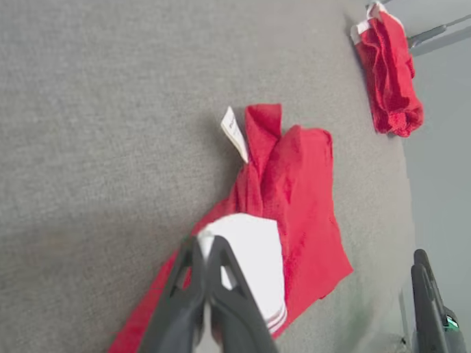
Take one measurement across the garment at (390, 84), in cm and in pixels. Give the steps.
Actual size ≈ 18.1 cm
Edge pixels: (370, 5), (404, 136)
Size in the image = sqrt((404 - 370)^2 + (136 - 5)^2) = 135 px
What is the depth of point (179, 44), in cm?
21.4
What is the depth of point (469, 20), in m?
0.940
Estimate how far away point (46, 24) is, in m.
0.158
